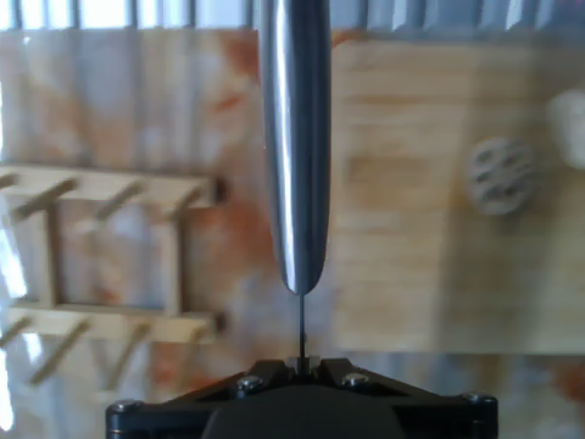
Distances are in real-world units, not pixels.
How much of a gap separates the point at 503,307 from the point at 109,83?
1.104 ft

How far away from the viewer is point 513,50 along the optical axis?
0.367 metres

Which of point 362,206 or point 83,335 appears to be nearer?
point 362,206

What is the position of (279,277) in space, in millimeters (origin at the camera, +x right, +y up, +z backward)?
(-10, -46, -435)

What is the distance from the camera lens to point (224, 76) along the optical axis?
393mm

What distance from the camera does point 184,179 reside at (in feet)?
1.321

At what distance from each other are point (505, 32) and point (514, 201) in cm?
11.9

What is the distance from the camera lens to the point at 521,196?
0.386m

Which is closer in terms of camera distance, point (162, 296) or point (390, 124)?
point (390, 124)

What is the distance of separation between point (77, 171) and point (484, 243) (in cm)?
30.2

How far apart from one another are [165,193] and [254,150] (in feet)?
0.235

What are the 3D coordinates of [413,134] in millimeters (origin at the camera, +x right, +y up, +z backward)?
(85, 60, -384)

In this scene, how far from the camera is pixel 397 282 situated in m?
0.415

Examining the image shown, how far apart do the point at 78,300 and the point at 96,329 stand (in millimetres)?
28

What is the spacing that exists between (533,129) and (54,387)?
0.425m

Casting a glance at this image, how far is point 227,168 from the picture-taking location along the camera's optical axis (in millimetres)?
412

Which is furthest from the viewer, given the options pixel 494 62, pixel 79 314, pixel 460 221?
pixel 79 314

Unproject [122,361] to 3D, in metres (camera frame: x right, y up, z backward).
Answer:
(-0.117, -0.098, -0.388)

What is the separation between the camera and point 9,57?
1.290 ft

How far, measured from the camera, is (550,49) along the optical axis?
1.205 ft

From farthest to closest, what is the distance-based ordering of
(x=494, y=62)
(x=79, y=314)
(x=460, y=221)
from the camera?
(x=79, y=314) > (x=460, y=221) > (x=494, y=62)

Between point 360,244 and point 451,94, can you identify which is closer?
point 451,94

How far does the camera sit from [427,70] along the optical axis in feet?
1.221
